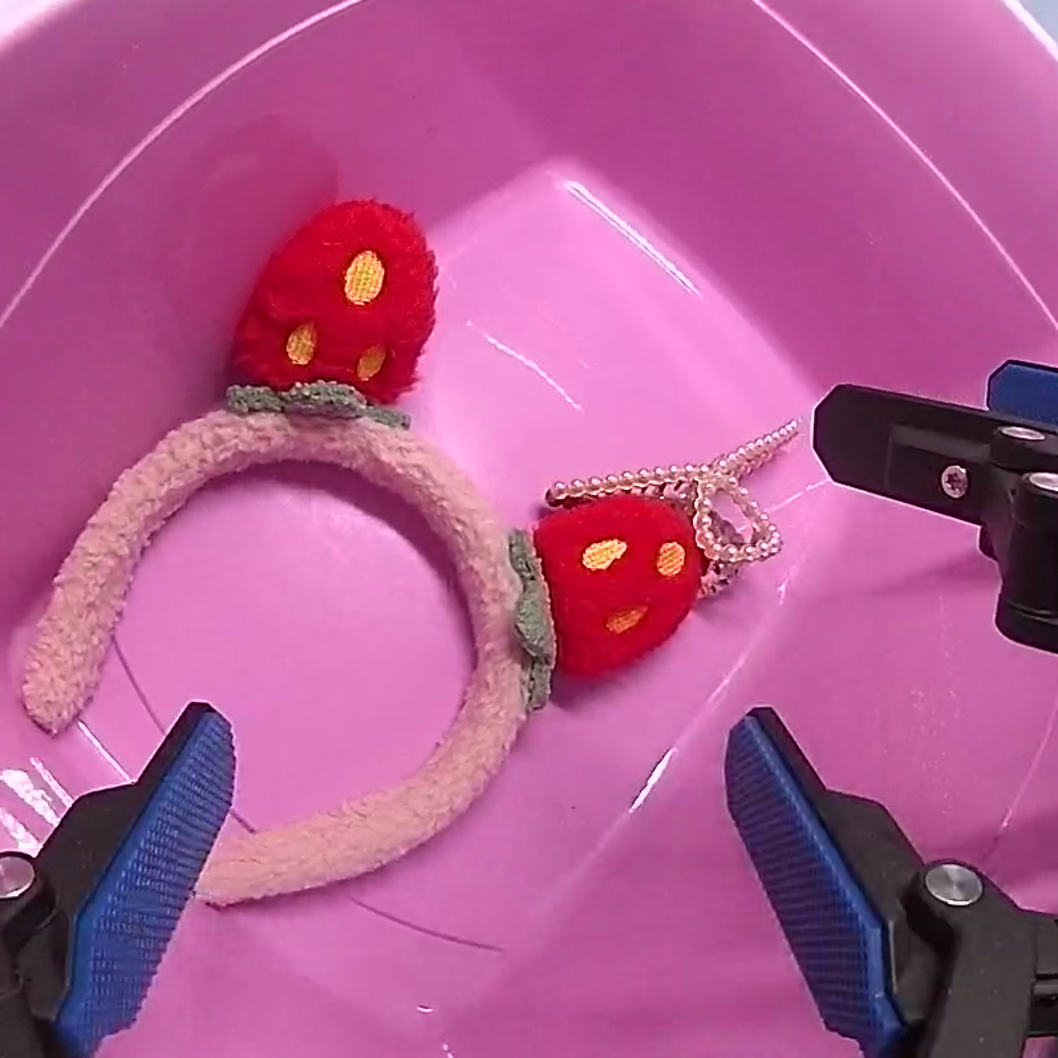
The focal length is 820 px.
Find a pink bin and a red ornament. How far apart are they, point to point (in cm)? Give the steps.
Pink bin: at (720, 146), depth ~ 27.7 cm
Red ornament: at (344, 308), depth ~ 22.5 cm
Difference across the image ~ 15.1 cm
Depth difference = 27.7 - 22.5 = 5.2 cm
Straight-line distance = sqrt(difference across the image**2 + depth difference**2) = sqrt(15.1**2 + 5.2**2) = 16.0 cm
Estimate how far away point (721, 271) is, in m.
0.320
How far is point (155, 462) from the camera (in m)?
0.230
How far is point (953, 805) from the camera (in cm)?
16.5
